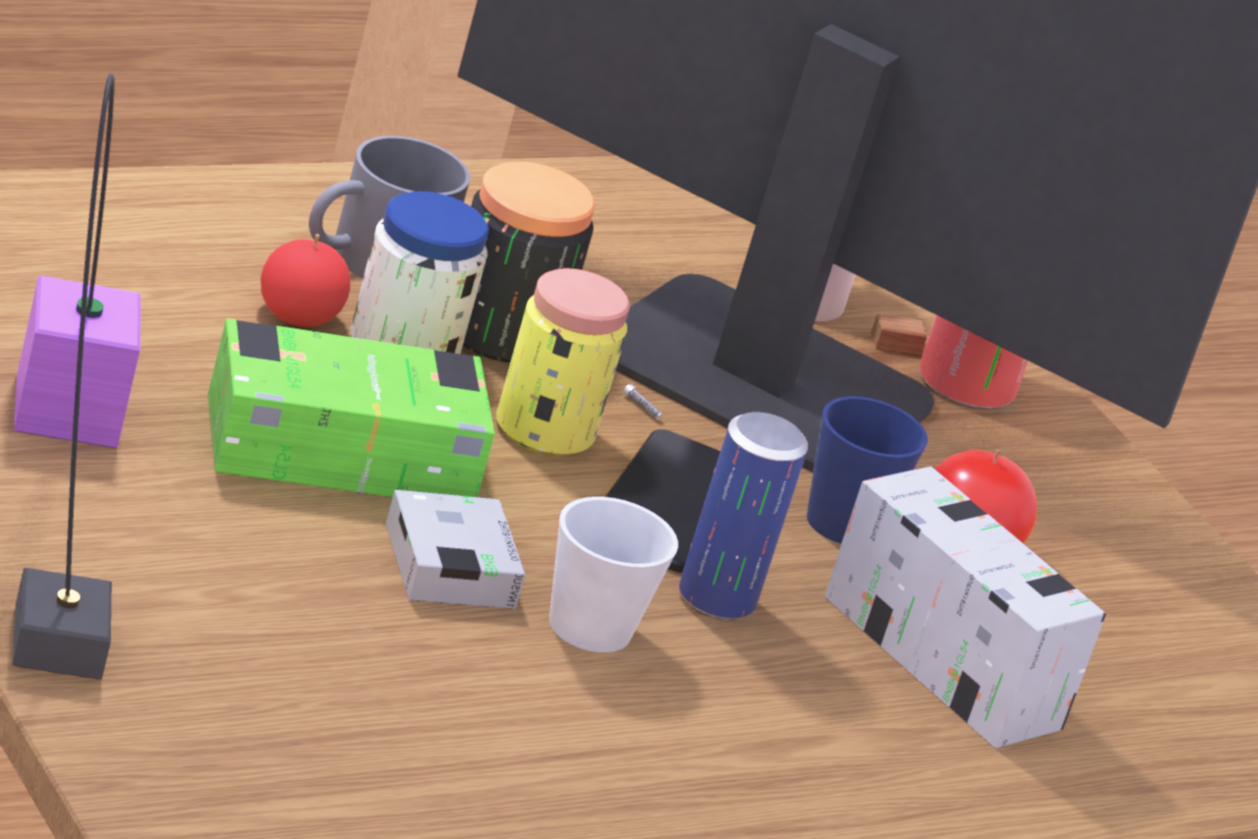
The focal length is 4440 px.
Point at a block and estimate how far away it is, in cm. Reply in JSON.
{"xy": [898, 334], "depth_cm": 326.5}
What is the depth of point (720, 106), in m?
3.121
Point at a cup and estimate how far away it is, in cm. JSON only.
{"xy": [606, 571], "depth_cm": 278.8}
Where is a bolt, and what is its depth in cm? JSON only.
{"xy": [642, 401], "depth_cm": 310.5}
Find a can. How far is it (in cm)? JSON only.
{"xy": [743, 516], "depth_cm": 285.6}
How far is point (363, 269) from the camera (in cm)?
316.2
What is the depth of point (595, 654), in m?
2.829
